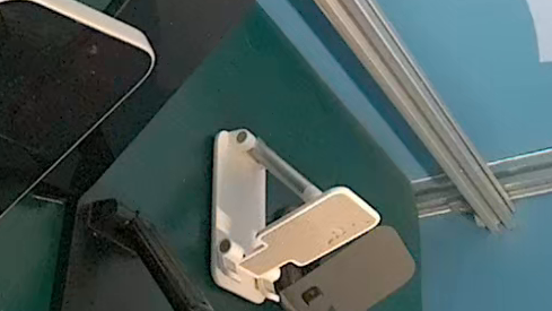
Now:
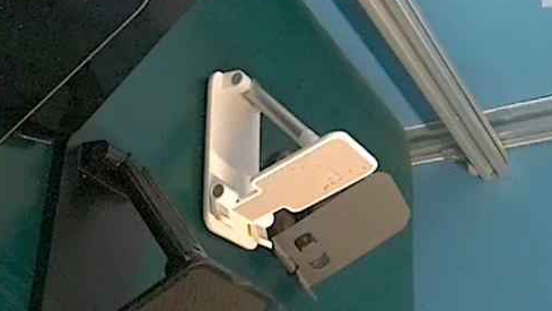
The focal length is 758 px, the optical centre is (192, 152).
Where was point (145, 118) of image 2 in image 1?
[152, 177]
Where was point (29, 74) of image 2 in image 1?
[41, 140]
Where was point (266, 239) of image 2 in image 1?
[273, 293]
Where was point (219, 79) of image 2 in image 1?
[225, 138]
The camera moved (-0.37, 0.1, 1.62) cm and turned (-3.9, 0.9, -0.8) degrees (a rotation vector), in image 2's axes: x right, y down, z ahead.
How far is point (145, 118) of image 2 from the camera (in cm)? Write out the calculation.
Match in image 1: (152, 177)
Lens distortion: small
Without the rotation = (152, 177) rotated by (3.9, -0.9, 0.8) degrees = (140, 125)
Parallax in y = 125 - 118 = 7 px, too small to triangulate
Depth by eye ≈ 45.7 cm
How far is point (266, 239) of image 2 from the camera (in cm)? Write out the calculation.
Match in image 1: (273, 293)
Lens distortion: small, but non-square pixels can throw off triangulation
Depth by eye ≈ 52.8 cm
